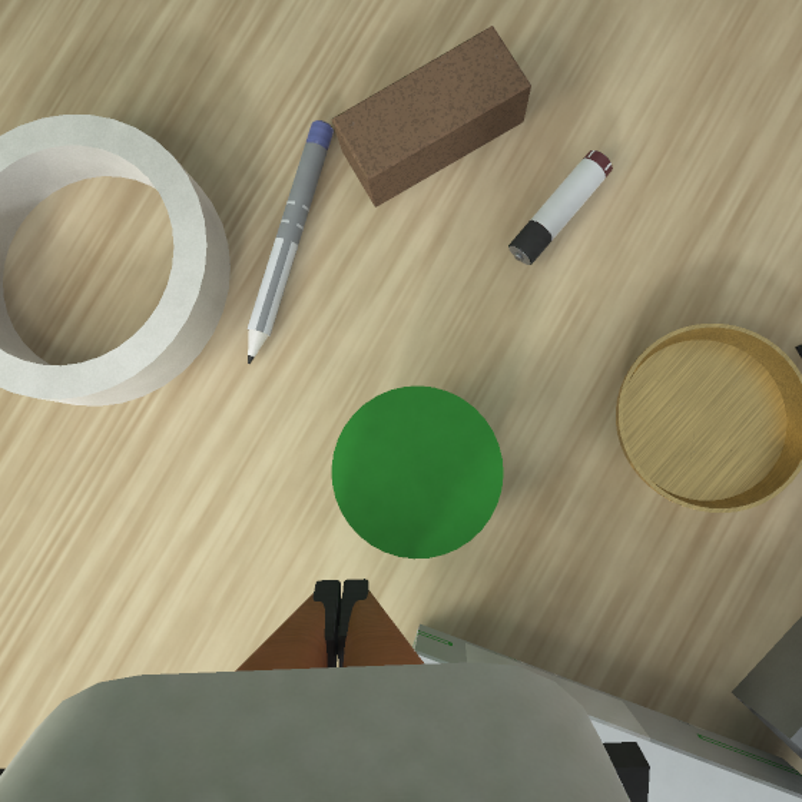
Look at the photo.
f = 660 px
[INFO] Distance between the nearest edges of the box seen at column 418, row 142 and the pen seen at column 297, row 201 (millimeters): 4 mm
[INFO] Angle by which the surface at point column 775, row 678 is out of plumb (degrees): 0 deg
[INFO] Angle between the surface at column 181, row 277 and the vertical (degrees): 90 deg
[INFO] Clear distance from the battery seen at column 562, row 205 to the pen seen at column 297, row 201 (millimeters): 72 mm
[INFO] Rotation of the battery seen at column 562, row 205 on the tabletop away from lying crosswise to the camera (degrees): 49 deg
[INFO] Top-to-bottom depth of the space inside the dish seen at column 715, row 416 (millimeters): 10 mm
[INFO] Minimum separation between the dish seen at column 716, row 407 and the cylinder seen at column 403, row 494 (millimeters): 44 mm
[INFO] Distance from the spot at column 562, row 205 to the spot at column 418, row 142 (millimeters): 53 mm
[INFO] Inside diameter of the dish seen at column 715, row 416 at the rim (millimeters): 58 mm
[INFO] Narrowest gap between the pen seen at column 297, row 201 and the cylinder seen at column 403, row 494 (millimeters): 52 mm
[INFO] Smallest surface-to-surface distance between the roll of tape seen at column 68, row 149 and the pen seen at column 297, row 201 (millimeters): 12 mm
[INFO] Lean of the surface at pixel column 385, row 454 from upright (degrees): 90 deg
